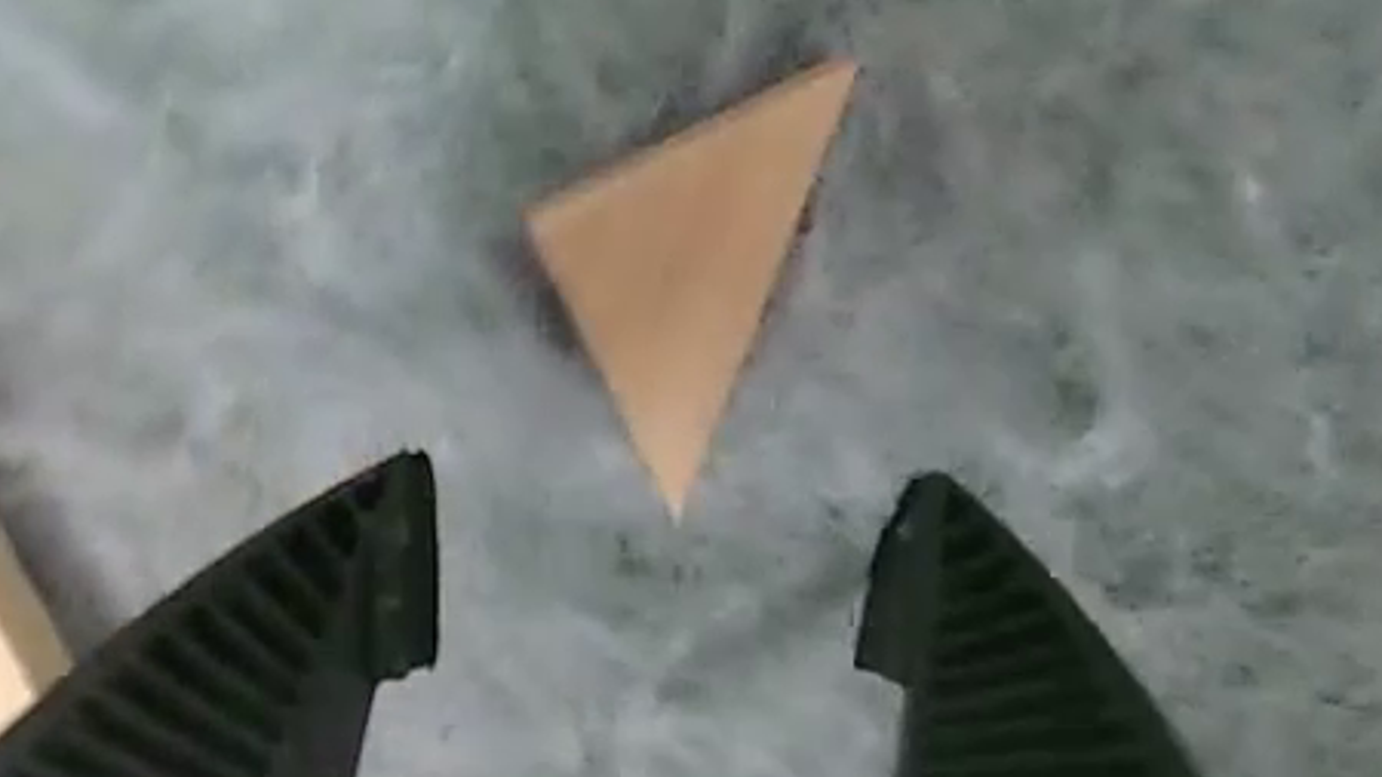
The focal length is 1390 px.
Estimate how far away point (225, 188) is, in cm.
14.6
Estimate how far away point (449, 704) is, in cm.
15.7
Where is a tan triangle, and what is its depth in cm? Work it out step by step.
Position in the image: (689, 271)
Edges: (543, 202), (769, 290)
Span in the image = sqrt((769 - 543)^2 + (290 - 202)^2) = 243 px
Real span ≈ 2.4 cm
Depth = focal length * real span / span in the image = 1390 * 2.4 / 243 = 13.7 cm
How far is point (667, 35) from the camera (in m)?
0.140
